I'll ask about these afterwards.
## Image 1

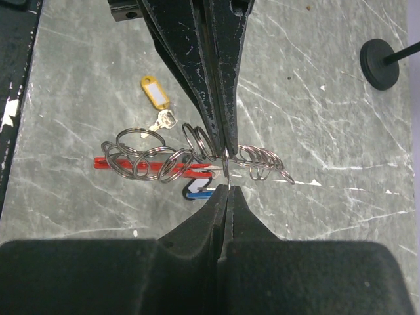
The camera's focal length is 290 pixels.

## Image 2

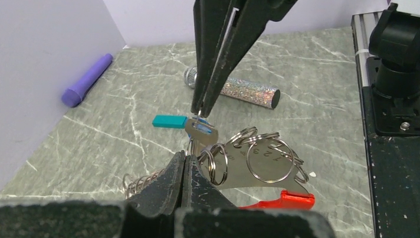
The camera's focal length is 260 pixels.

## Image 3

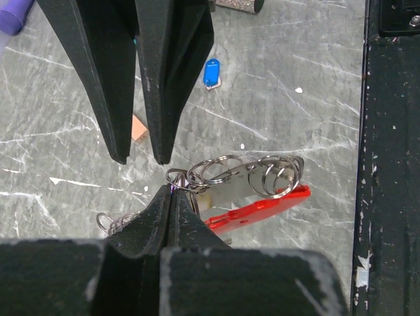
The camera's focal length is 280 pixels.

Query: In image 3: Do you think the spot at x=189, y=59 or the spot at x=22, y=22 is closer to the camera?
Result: the spot at x=189, y=59
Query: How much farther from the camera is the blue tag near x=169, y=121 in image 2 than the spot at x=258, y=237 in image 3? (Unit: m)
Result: 0.207 meters
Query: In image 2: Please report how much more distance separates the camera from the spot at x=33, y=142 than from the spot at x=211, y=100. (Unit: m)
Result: 0.454 meters
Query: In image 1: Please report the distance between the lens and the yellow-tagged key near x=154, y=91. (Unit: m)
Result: 0.383 meters
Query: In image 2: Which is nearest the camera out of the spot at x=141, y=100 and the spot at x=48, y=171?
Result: the spot at x=48, y=171
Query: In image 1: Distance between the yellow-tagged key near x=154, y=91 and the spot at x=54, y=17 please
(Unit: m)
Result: 0.140 meters
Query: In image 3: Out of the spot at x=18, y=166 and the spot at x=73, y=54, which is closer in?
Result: the spot at x=73, y=54
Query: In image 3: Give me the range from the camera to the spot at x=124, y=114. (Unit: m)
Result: 0.147 meters
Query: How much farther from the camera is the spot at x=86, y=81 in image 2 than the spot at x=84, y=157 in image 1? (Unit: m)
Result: 0.379 meters
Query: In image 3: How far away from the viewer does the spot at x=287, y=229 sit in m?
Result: 0.327 meters
